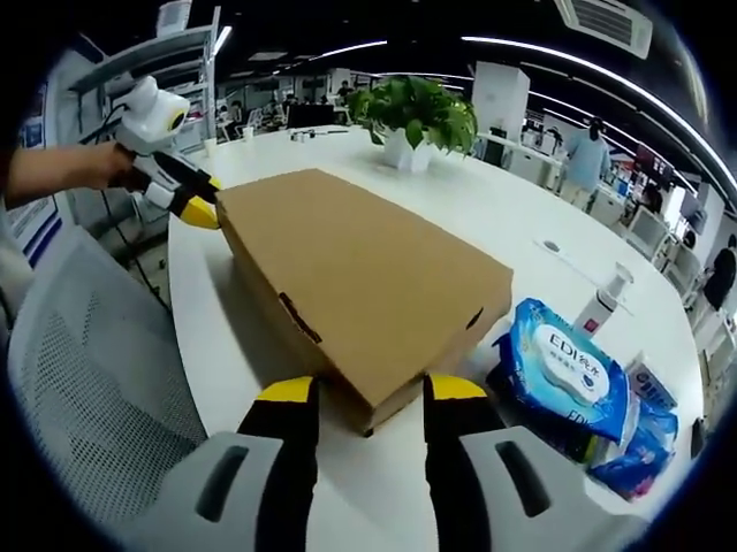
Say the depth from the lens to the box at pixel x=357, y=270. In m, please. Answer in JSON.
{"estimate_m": 0.150}
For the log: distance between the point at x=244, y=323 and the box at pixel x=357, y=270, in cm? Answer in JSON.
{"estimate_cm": 15.1}
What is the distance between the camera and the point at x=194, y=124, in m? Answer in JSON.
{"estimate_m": 1.347}
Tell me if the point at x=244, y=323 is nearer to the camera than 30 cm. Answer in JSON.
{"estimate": true}
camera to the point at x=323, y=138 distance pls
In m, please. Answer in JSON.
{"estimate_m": 1.059}
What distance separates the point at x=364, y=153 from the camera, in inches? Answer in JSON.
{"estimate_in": 31.6}
